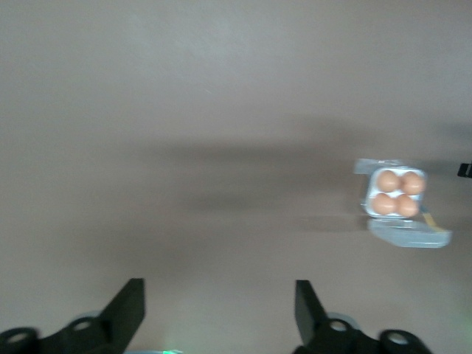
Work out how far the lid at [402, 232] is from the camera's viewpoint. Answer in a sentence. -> The camera is 51.4 cm from the lid at [402, 232].
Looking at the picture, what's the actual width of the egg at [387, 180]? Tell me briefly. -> About 3.8 cm, judging by the image.
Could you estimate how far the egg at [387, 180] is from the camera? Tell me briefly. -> Somewhere near 51.3 cm.
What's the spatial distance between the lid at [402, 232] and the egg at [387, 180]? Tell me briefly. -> roughly 9.9 cm
